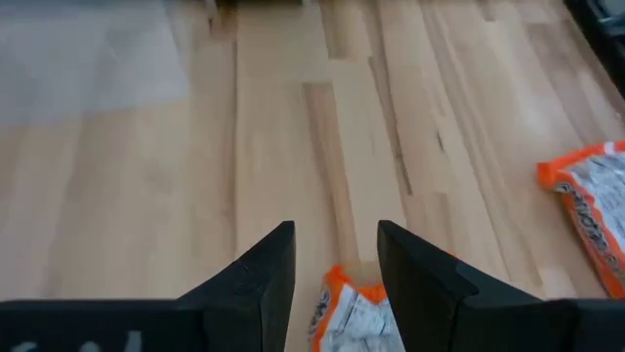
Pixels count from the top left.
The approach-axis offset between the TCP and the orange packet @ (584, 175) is 14.2 cm.
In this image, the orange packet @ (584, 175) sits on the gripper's right.
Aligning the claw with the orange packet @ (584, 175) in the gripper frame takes 21.0 cm right and 3.1 cm down.
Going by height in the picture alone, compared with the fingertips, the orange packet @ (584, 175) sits higher.
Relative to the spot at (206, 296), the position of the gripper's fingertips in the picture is higher.
